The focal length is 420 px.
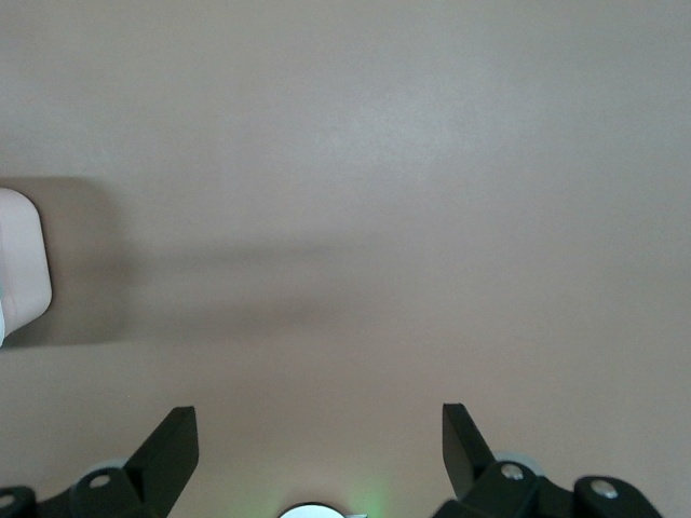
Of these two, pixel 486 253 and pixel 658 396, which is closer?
pixel 486 253

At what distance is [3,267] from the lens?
50.2 cm

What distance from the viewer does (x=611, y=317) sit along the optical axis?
0.652m

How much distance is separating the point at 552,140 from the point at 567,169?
0.049 metres

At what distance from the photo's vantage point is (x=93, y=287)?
0.629 metres

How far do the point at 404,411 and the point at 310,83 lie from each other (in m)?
0.522

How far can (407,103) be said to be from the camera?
0.585 metres

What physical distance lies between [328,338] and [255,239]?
0.189 m

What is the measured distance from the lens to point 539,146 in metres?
0.599

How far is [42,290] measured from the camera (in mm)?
584

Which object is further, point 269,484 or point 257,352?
point 269,484

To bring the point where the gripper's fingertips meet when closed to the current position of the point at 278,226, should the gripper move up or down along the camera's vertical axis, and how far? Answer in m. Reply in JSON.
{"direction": "up", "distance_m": 0.111}

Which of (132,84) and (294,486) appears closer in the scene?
(132,84)

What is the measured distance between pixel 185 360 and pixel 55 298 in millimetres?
216

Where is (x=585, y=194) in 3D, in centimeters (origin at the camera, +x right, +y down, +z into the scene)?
(35.1, -9.8, 61.3)

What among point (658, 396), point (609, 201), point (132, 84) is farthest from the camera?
point (658, 396)

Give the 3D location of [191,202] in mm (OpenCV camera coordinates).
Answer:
(-228, -85, 607)

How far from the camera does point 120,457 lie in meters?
0.685

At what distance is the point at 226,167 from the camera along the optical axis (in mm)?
598

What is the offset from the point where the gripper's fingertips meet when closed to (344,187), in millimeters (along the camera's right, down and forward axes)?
(6, -166, 442)

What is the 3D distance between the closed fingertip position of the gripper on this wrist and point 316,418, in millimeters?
551

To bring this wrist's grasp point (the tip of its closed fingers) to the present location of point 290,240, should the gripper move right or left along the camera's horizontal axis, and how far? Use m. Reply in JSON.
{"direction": "left", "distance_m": 0.074}

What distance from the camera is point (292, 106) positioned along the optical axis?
1.914 ft

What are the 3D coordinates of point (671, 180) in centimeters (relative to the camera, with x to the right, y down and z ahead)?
(47.7, -11.8, 61.1)

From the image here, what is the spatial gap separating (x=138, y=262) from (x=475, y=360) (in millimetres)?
541

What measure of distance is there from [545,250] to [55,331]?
30.02 inches

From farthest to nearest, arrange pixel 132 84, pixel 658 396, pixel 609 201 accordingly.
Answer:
pixel 658 396 → pixel 609 201 → pixel 132 84
